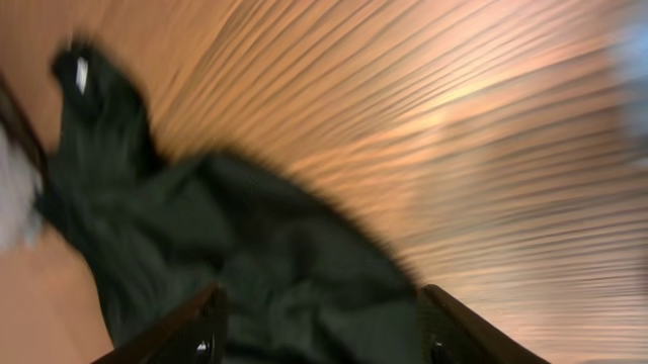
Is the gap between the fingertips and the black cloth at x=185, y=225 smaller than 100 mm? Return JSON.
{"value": false}

